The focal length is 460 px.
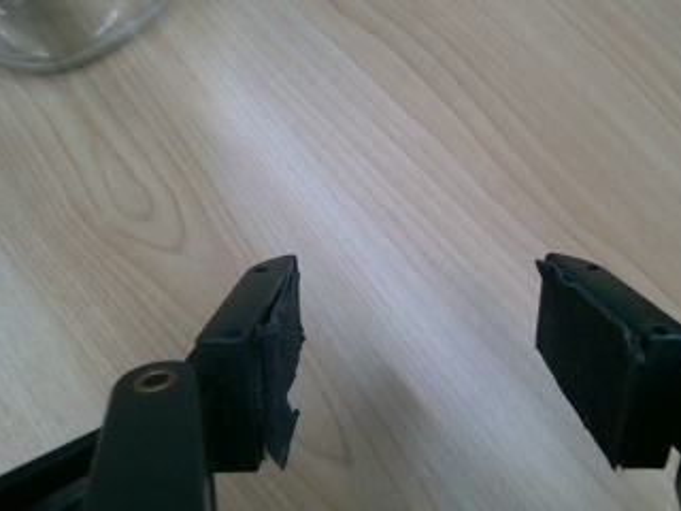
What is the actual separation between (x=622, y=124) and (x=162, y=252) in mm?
200

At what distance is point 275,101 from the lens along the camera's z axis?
17.0 centimetres

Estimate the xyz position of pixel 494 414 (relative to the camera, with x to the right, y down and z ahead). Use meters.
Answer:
(0.047, 0.048, 0.136)

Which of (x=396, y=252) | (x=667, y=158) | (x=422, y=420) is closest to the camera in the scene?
(x=422, y=420)

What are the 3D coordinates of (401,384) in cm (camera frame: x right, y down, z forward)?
(1.8, 3.8, 13.5)

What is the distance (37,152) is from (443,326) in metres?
0.134

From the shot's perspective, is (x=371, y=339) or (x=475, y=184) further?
(x=475, y=184)

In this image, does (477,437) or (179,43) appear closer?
(477,437)

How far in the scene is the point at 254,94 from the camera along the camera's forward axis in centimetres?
17.0

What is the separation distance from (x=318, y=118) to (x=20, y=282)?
4.10 inches

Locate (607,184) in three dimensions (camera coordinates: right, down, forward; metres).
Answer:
(0.112, -0.030, 0.184)

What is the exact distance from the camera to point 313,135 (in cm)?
16.7

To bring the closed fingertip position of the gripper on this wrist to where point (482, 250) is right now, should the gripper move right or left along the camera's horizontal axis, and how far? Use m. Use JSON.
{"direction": "right", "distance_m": 0.031}

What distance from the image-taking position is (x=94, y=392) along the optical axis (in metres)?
0.122

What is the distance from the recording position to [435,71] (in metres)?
0.192

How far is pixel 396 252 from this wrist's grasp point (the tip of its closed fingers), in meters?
0.043

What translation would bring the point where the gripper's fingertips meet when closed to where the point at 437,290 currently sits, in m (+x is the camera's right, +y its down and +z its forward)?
(0.013, 0.005, 0.039)

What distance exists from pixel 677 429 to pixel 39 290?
0.147 m

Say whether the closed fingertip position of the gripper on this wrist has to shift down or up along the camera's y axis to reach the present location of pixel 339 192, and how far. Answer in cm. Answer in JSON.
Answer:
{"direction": "up", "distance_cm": 2.8}

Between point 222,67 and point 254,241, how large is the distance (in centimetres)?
7.1

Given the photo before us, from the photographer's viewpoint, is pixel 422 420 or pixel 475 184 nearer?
pixel 422 420

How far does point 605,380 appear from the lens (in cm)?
7.2

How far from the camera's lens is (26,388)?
0.394 ft

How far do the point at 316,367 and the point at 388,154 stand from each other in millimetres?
82

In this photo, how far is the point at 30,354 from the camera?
123mm

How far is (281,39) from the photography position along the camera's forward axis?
0.602ft

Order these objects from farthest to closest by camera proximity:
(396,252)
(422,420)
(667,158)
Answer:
(667,158) → (396,252) → (422,420)
